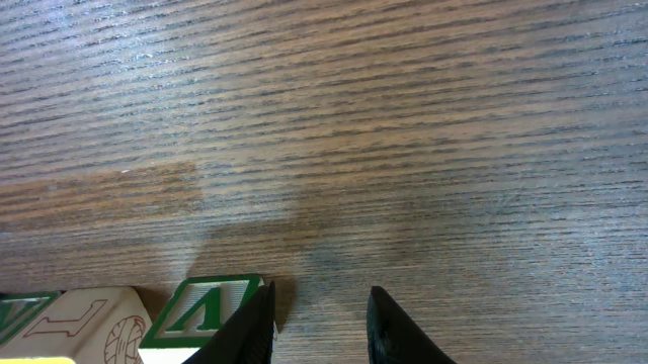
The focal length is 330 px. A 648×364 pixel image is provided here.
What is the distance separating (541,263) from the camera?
10.1cm

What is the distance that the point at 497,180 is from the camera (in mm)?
92

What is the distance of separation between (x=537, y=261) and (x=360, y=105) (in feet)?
0.242

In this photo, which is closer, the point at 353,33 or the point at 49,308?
the point at 353,33

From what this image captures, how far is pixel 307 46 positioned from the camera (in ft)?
0.271

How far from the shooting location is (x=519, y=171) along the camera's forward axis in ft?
0.297

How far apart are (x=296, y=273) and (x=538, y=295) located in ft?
0.262

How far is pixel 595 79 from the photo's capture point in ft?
0.261

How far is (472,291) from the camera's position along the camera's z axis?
0.108 meters

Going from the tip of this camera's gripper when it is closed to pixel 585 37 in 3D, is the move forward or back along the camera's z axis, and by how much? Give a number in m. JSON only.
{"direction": "back", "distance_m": 0.018}

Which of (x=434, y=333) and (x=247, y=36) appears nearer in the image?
(x=247, y=36)

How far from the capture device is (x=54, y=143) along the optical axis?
3.93 inches

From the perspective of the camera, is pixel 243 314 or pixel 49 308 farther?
pixel 49 308

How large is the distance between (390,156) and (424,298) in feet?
0.174

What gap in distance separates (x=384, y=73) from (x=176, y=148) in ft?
0.206

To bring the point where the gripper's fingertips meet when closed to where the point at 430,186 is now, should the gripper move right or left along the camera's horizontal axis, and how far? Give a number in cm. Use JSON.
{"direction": "right", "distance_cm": 3.2}

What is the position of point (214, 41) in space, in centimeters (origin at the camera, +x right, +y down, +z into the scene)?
(-2.7, -3.6, 8.4)

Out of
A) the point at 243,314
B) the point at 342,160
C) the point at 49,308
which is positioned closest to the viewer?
the point at 243,314

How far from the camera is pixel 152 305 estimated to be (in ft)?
0.405

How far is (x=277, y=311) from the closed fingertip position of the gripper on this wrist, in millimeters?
31

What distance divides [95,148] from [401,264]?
0.334 ft

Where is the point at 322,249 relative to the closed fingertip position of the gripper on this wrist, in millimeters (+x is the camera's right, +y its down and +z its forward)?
(1, -13, 12)

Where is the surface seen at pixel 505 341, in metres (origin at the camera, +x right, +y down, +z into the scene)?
(0.066, 0.057, 0.115)

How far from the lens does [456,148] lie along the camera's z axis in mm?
89

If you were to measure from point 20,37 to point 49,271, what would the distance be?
8.2 centimetres

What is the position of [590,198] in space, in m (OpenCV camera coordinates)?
(0.076, 0.005, 0.092)

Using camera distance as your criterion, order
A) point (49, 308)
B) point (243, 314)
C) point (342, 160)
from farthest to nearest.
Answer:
point (49, 308), point (342, 160), point (243, 314)
